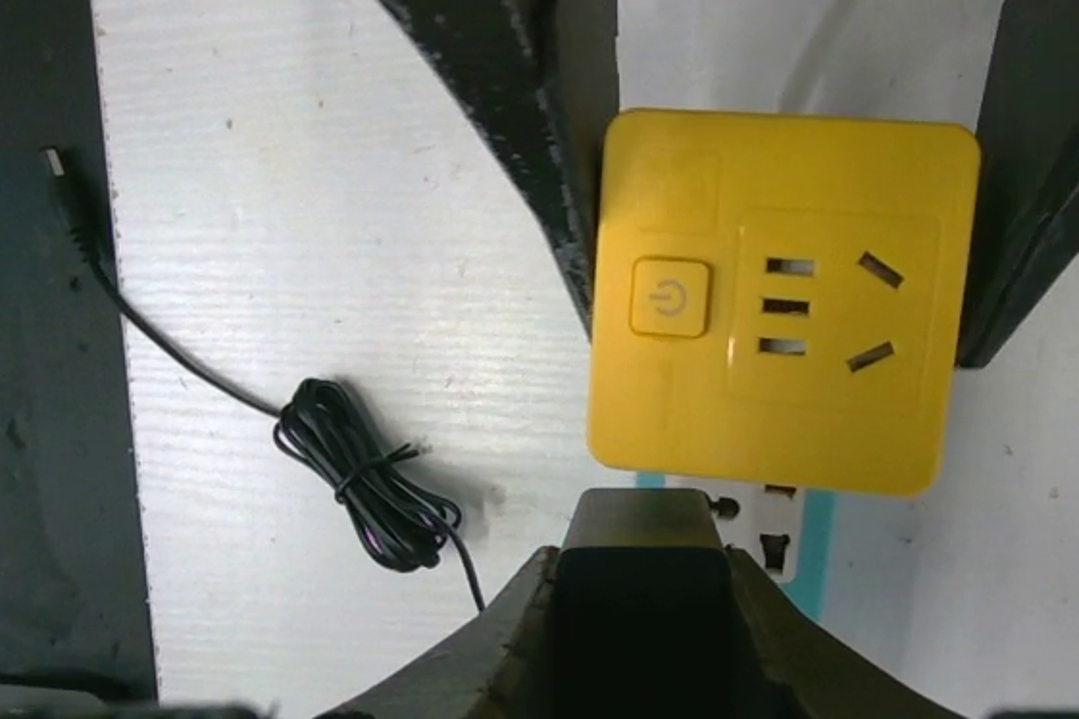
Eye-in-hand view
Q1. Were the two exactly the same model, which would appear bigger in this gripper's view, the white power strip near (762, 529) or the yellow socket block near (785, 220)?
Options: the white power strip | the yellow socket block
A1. the yellow socket block

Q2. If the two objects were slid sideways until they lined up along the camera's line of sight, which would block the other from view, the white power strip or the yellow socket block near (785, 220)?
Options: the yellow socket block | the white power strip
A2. the yellow socket block

